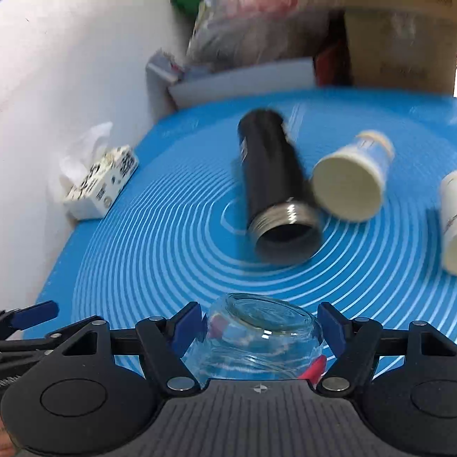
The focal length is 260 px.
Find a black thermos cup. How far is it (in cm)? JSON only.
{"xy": [283, 223], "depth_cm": 19.0}
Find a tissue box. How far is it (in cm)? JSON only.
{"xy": [90, 200], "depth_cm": 33.4}
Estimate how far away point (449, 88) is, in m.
0.369
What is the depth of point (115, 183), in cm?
37.8
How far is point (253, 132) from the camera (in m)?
0.270
